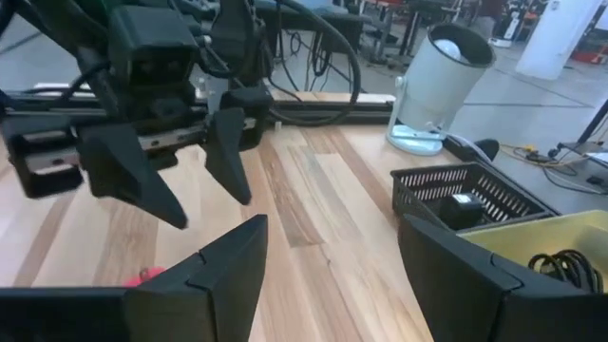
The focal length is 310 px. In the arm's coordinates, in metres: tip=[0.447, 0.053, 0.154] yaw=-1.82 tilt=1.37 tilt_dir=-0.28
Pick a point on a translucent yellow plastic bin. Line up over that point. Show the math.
Translucent yellow plastic bin: pixel (573, 232)
Spot straight below the gripper: below the image
Offset right in the image ≈ 0.317 m
Offset up in the image ≈ 0.177 m
Image right, in the arm's axes = (cos(yaw), sin(yaw)) = (cos(-1.82), sin(-1.82)) = (-0.247, -0.969)
Image up, in the arm's axes = (-sin(yaw), cos(yaw)) = (0.969, -0.247)
Move = offset right × image right + offset up × image up = 0.317 × (-0.247, -0.969) + 0.177 × (0.969, -0.247) = (0.093, -0.351) m
New position = tip + move = (0.447, 0.053) + (0.093, -0.351) = (0.540, -0.298) m
Distance to move = √(0.093² + (-0.351)²) = 0.363 m
Lined up to begin with (within 0.02 m)? 0.363 ≥ 0.02, so no
